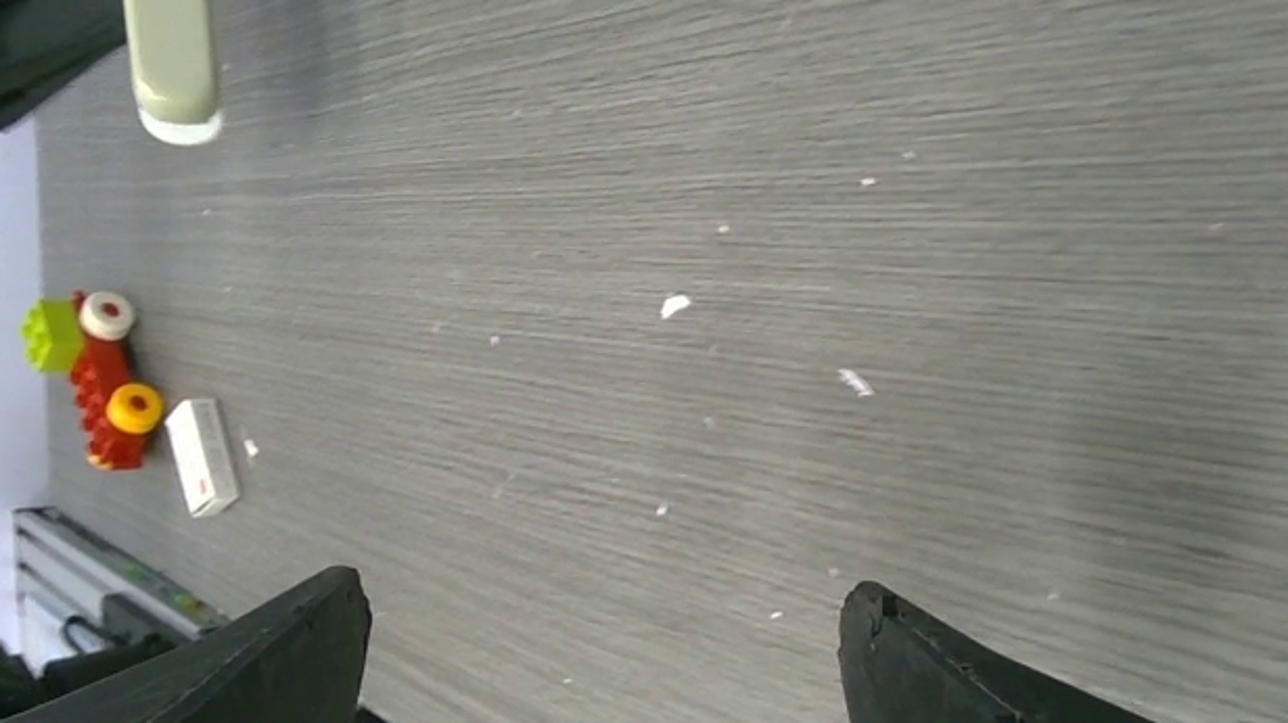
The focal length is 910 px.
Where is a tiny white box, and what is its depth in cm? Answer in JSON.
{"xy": [197, 429], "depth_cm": 46.7}
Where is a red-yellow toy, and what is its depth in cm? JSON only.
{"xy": [74, 331], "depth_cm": 53.0}
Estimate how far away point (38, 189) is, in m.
0.636
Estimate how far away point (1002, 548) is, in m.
0.215
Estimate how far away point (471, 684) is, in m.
0.357
